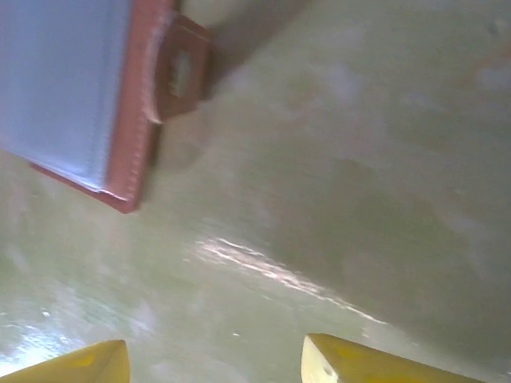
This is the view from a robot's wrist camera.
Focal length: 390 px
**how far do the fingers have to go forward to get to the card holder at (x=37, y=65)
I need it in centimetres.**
8.3

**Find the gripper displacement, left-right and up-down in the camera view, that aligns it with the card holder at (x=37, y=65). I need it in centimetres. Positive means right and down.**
(-6.5, -5.9)

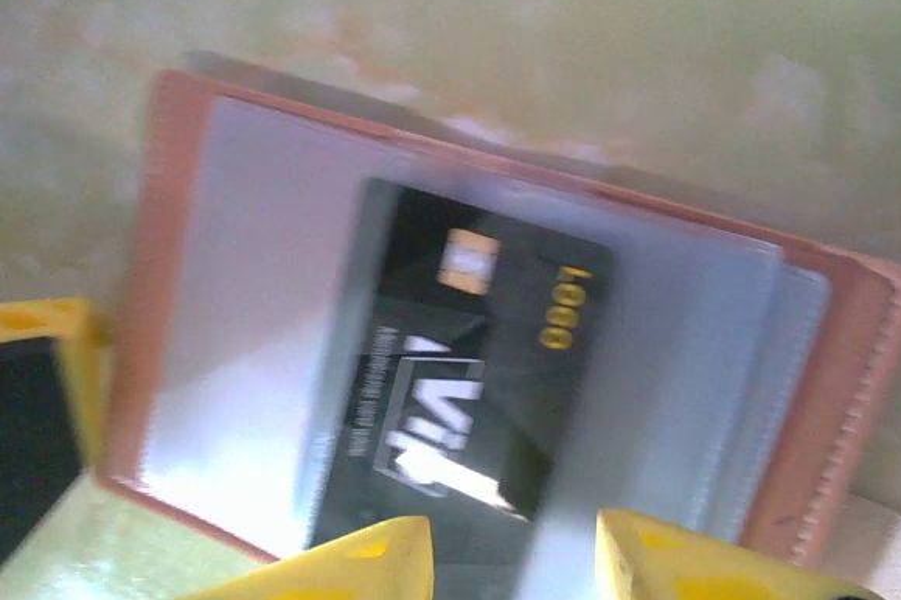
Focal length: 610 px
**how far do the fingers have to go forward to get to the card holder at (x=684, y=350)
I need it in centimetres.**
3.2

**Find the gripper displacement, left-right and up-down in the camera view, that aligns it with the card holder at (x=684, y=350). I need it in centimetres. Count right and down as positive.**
(3.3, -1.6)

